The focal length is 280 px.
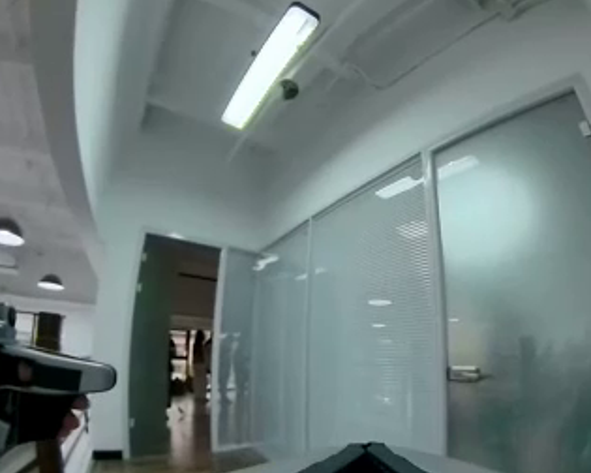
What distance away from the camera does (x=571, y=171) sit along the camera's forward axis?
0.862 metres

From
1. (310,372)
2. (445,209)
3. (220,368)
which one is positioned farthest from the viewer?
(220,368)

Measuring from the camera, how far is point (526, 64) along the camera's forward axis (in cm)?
113.8

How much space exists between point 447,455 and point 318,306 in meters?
1.378

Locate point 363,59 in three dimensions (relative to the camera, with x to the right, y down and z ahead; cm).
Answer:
(51.4, -156.5, 233.9)

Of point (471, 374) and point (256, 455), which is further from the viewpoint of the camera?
point (256, 455)

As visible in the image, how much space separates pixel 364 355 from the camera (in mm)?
1566

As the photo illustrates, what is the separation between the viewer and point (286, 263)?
106.98 inches

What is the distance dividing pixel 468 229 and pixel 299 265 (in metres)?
1.530

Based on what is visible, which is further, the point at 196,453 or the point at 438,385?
the point at 196,453

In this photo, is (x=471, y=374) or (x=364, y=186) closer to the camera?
(x=471, y=374)

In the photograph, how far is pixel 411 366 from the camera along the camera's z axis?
4.133 ft

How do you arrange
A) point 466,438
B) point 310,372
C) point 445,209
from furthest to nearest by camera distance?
point 310,372 → point 445,209 → point 466,438

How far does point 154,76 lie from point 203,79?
505 mm

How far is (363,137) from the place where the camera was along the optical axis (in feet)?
7.176

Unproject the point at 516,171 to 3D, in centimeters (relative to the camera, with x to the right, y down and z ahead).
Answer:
(99.5, -35.7, 108.8)

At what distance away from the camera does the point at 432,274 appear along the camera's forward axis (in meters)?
1.324

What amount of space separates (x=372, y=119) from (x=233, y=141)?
6.918 ft

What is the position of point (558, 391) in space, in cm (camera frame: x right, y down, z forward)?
(96.3, 53.3, 65.3)

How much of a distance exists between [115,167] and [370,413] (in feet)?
10.981

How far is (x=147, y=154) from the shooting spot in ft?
10.401

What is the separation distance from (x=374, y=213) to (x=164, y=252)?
7.877 ft

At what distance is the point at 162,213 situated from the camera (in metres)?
3.041
